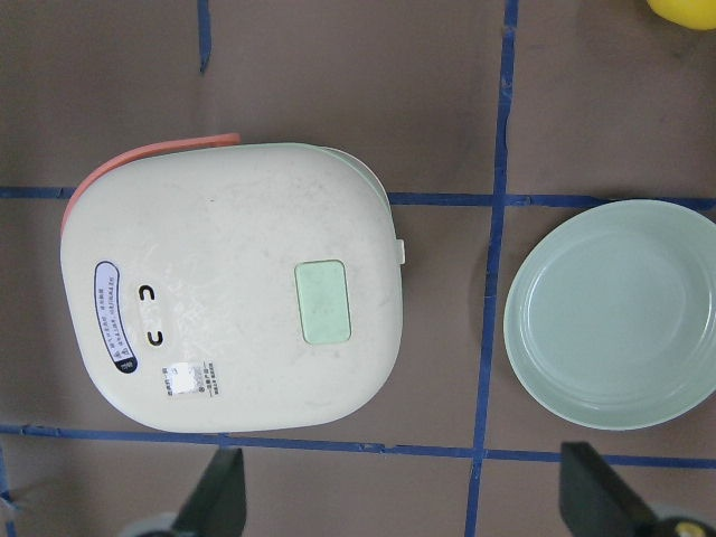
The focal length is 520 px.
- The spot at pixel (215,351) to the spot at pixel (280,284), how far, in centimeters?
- About 5 centimeters
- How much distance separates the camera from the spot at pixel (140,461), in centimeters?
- About 52 centimeters
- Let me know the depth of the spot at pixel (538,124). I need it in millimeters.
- About 418 millimeters
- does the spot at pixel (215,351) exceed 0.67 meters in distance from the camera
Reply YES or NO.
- NO
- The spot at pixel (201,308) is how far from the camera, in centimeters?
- About 28 centimeters
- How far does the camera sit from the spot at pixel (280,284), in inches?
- About 11 inches
